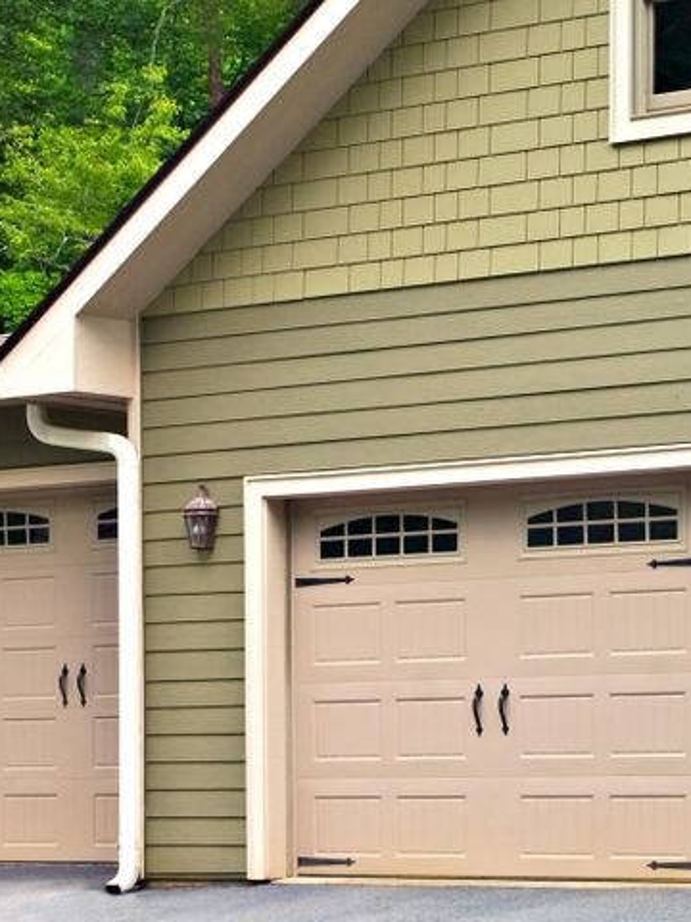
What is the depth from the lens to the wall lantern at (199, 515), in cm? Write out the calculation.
Edge pixels: (202, 485), (202, 552)
True span parallel to the image plane ≈ 33.4 cm
Span in the image = 552 − 485 = 67 px
Focal length ≈ 2550 px
Distance from the camera = focal length × true span / span in the image = 2550 × 33.4 / 67 = 1271.2 cm
